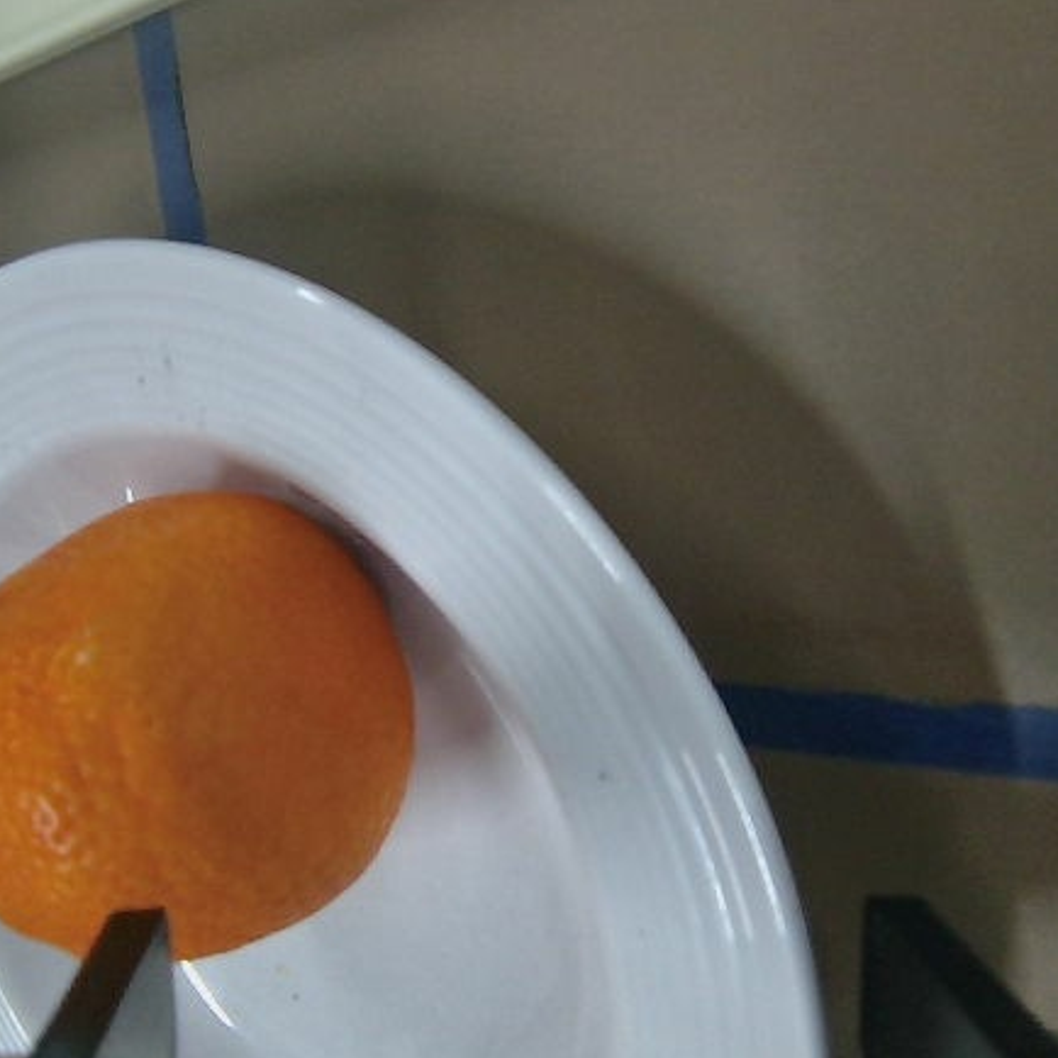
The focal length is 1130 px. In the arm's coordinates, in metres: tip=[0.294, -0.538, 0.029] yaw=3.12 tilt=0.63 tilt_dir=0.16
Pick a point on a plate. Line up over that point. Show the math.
Plate: pixel (554, 873)
Going straight down, the gripper lands at: (564, 889)
Gap right in the picture ≈ -0.005 m
Gap up in the picture ≈ -0.002 m
Picture right, in the arm's axes = (cos(yaw), sin(yaw)) = (cos(3.12), sin(3.12)) = (-1.000, 0.022)
Picture up, in the arm's axes = (-sin(yaw), cos(yaw)) = (-0.022, -1.000)
Move = gap right * picture right + gap up * picture up = -0.005 * (-1.000, 0.022) + (-0.002) * (-0.022, -1.000) = (0.005, 0.002) m
Target = tip + move = (0.294, -0.538) + (0.005, 0.002) = (0.299, -0.536) m
Distance to move = sqrt(0.005^2 + 0.002^2) = 0.005 m
Already lined up (within 0.02 m)? 0.005 < 0.02, so yes
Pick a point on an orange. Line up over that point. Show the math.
Orange: pixel (164, 720)
Going straight down, the gripper lands at: (564, 889)
Gap right in the picture ≈ -0.037 m
Gap up in the picture ≈ 0.034 m
Picture right, in the arm's axes = (cos(yaw), sin(yaw)) = (cos(3.12), sin(3.12)) = (-1.000, 0.022)
Picture up, in the arm's axes = (-sin(yaw), cos(yaw)) = (-0.022, -1.000)
Move = gap right * picture right + gap up * picture up = -0.037 * (-1.000, 0.022) + 0.034 * (-0.022, -1.000) = (0.036, -0.035) m
Target = tip + move = (0.294, -0.538) + (0.036, -0.035) = (0.330, -0.573) m
Distance to move = sqrt(0.036^2 + (-0.035)^2) = 0.050 m
Already lined up (within 0.02 m)? 0.050 >= 0.02, so no
